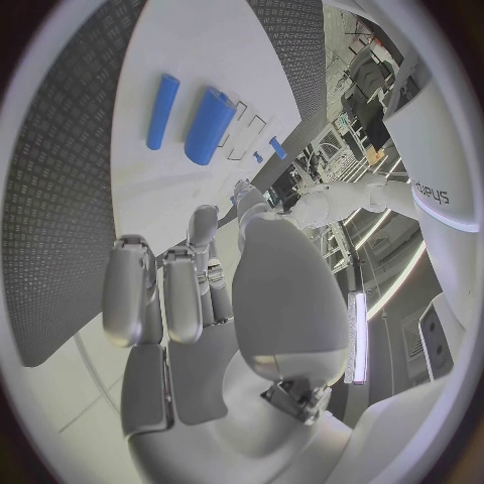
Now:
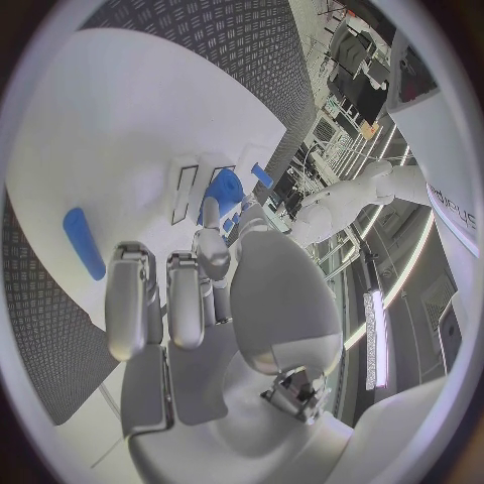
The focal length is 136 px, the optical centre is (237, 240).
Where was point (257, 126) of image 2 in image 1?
[283, 104]
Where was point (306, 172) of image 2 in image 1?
[308, 172]
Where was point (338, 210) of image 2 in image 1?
[334, 203]
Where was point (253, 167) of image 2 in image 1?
[272, 139]
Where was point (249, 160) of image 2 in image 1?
[272, 130]
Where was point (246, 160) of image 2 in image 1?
[270, 128]
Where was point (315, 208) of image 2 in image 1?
[314, 194]
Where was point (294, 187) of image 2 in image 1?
[294, 187]
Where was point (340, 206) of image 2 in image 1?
[336, 200]
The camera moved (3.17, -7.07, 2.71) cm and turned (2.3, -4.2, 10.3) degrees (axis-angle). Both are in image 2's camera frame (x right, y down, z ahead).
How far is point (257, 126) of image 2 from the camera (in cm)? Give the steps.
Match in image 1: (283, 104)
Lens distortion: too large to triangulate
Depth by eye ≈ 16.1 cm
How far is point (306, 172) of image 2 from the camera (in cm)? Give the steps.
Match in image 1: (308, 172)
Lens distortion: too large to triangulate
Depth by eye ≈ 66.7 cm
